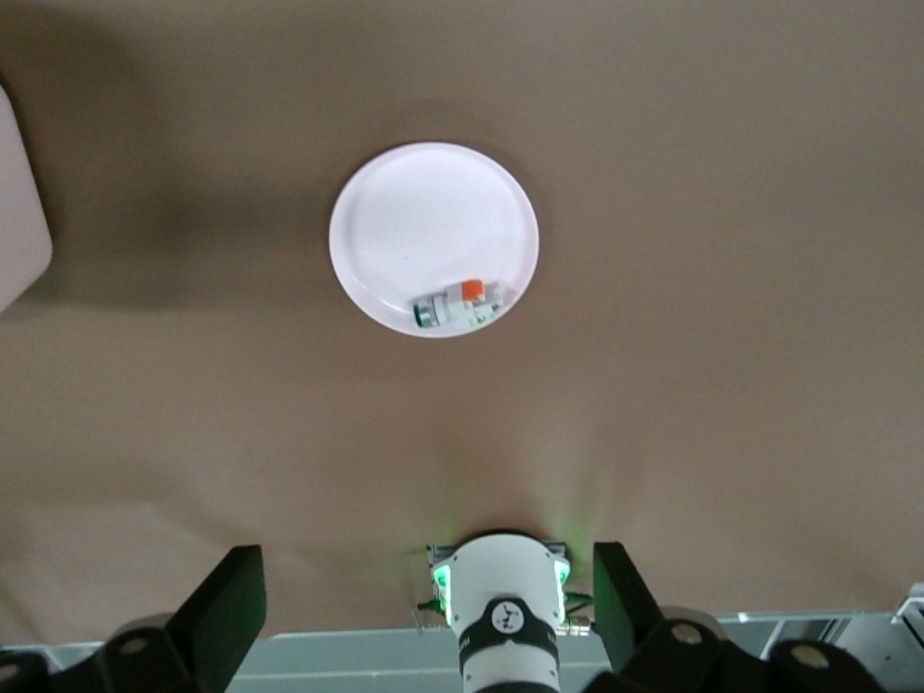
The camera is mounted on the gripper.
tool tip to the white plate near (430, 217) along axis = 34.5 centimetres
